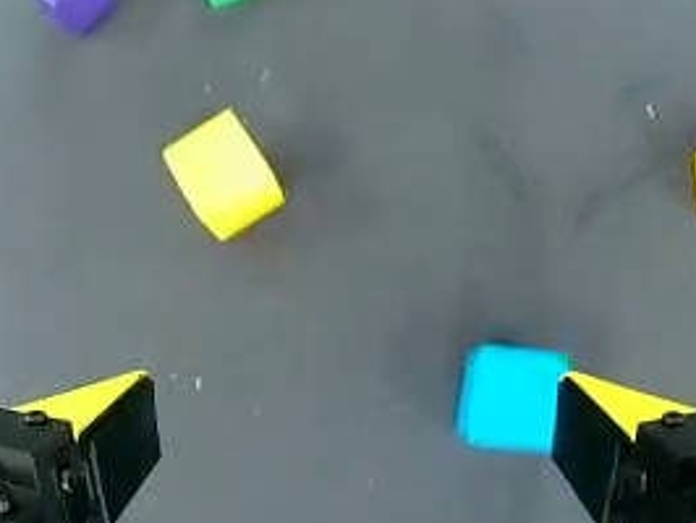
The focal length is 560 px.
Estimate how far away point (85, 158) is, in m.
0.227
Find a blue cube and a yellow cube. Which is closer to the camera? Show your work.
Blue cube: at (506, 404), depth ≈ 15.3 cm
Yellow cube: at (228, 181), depth ≈ 18.7 cm
Comparison: 15.3 < 18.7
Closer to the camera: blue cube
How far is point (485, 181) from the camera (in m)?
0.215
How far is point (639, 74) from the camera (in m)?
0.233
